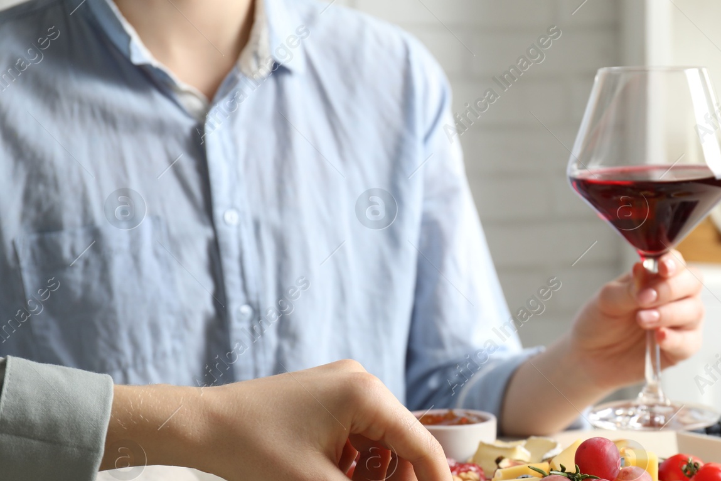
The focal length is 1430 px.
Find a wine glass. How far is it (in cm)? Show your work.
Position in the image: (652, 194)
Edge pixels: (652, 67), (652, 429)
Size in pixels = 429 - 67 = 362 px
True size ~ 24.4 cm
Distance = focal length * true size / size in pixels = 1430 * 24.4 / 362 = 96.4 cm
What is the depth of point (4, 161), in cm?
118.9
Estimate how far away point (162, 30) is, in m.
1.220
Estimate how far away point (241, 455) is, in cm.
74.9
